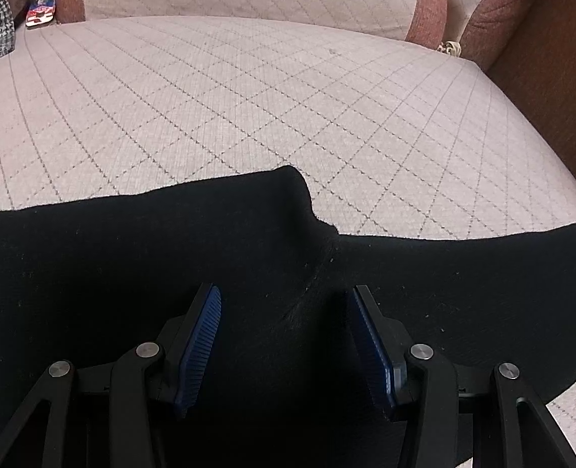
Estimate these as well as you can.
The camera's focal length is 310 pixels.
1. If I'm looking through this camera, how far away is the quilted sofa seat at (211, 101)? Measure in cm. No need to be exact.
About 24cm.
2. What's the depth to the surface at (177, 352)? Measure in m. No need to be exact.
About 0.08m.
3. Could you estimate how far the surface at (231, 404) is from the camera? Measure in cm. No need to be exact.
About 11cm.
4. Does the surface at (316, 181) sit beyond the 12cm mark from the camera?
Yes.
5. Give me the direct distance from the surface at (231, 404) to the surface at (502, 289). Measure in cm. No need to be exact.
About 15cm.
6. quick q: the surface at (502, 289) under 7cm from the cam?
No.
